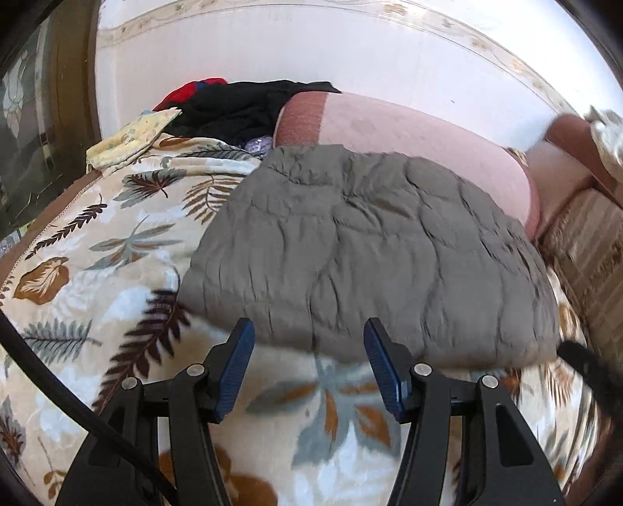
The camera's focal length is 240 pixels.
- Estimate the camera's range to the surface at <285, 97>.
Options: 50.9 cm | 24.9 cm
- 50.9 cm
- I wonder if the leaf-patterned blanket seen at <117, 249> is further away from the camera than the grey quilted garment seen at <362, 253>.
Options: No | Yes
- Yes
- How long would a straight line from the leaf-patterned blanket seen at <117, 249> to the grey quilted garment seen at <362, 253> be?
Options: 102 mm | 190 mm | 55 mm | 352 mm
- 352 mm
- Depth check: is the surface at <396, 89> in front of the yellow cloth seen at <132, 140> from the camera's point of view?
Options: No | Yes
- No
